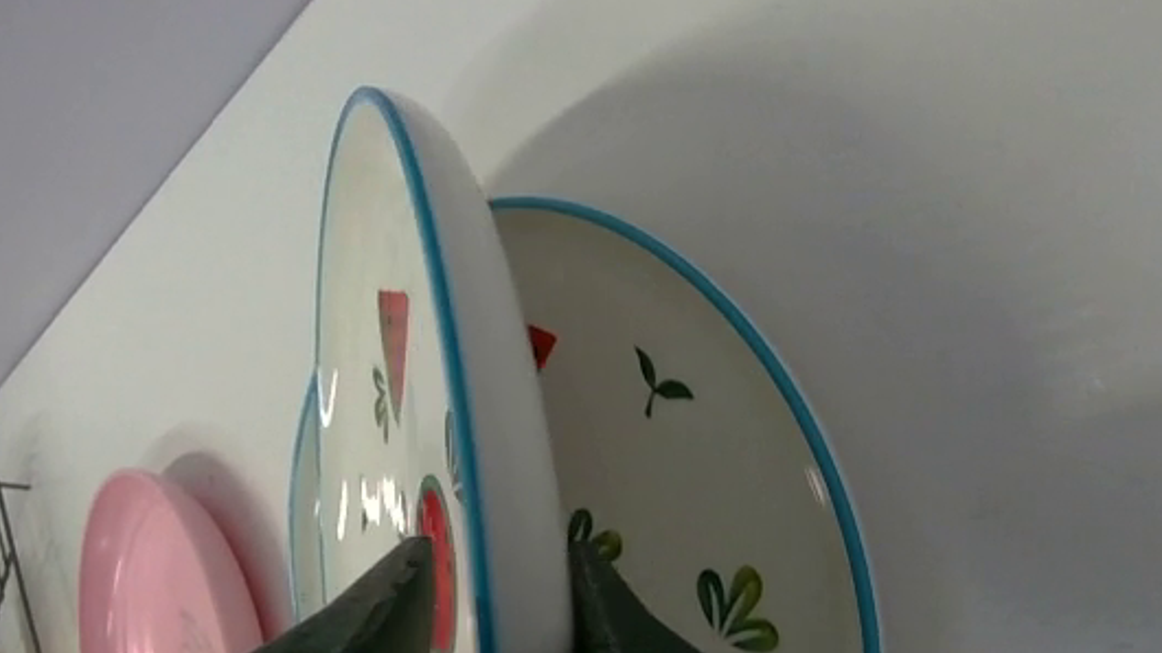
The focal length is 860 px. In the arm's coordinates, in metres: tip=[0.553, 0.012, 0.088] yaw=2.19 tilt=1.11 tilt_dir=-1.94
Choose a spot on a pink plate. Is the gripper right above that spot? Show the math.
Pink plate: at (167, 614)
Where the gripper would land: (683, 536)
Error right in the picture: about -0.316 m
Error up in the picture: about -0.069 m
Picture right, in the arm's axes = (cos(yaw), sin(yaw)) = (cos(2.19), sin(2.19)) = (-0.580, 0.814)
Picture up, in the arm's axes = (-sin(yaw), cos(yaw)) = (-0.814, -0.580)
Move = error right * picture right + error up * picture up = -0.316 * (-0.580, 0.814) + (-0.069) * (-0.814, -0.580) = (0.239, -0.217) m
New position = tip + move = (0.553, 0.012) + (0.239, -0.217) = (0.792, -0.205) m
Distance to move = sqrt(0.239^2 + (-0.217)^2) = 0.323 m
Lined up (within 0.02 m)? 0.323 >= 0.02, so no
